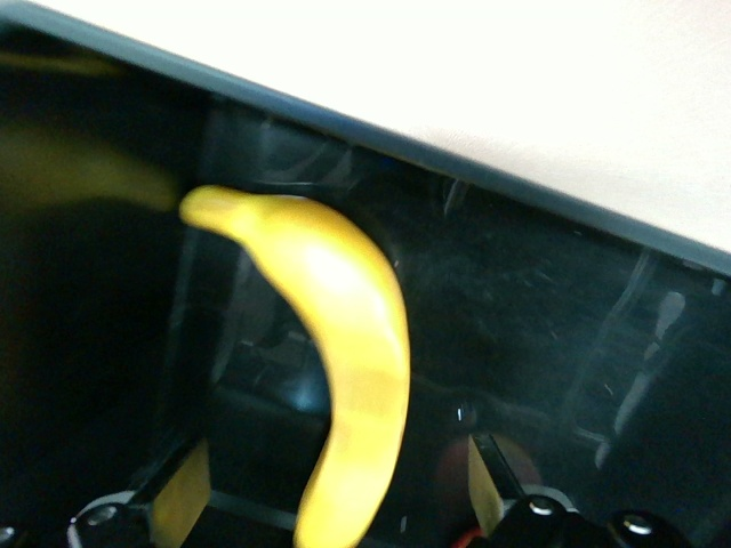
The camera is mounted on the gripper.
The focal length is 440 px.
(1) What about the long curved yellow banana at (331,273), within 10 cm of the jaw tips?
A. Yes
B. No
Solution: A. Yes
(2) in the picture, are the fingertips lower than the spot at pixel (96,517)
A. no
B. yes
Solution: A. no
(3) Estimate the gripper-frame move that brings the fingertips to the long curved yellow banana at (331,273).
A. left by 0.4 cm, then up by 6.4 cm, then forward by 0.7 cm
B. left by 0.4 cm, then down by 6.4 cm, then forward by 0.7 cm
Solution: A. left by 0.4 cm, then up by 6.4 cm, then forward by 0.7 cm
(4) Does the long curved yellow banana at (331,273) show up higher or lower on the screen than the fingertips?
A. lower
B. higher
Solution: B. higher
